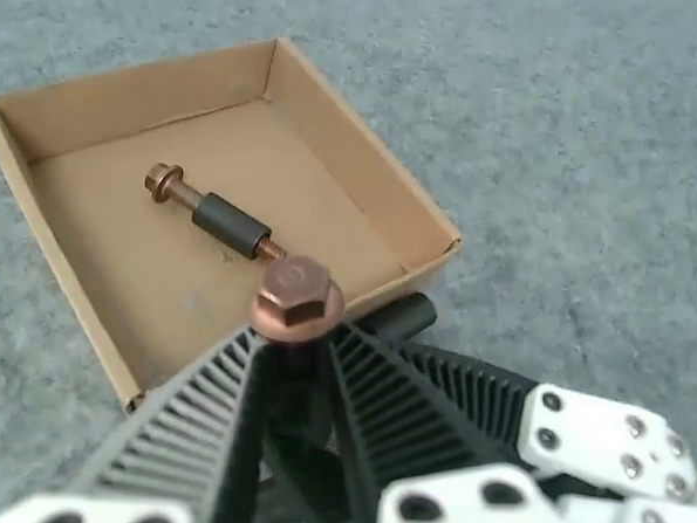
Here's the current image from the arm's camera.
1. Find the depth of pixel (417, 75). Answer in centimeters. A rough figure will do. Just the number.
34
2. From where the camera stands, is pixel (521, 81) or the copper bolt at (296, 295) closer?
copper bolt at (296, 295)
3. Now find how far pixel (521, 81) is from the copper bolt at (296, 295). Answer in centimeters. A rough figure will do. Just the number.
30
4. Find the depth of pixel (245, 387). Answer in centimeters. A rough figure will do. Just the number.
10
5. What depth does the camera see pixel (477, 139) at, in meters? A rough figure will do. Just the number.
0.32
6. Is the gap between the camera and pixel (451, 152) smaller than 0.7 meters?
Yes
